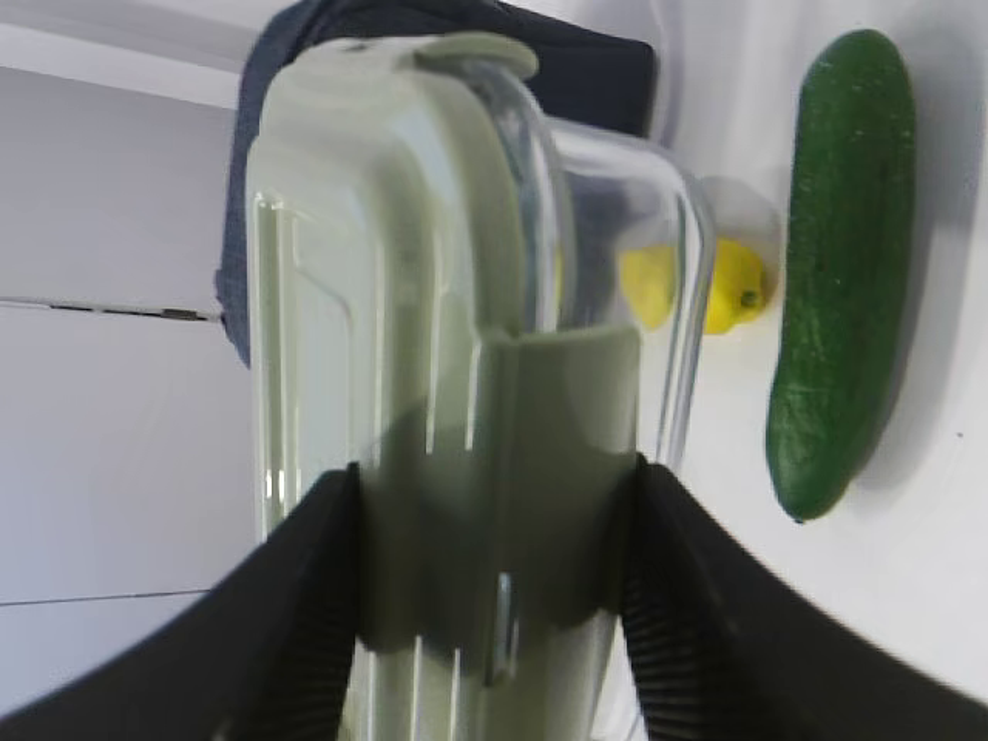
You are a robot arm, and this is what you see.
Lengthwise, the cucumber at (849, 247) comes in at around 6.6in.
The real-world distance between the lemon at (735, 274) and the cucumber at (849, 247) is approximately 2.6in.
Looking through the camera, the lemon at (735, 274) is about 12.4in away.
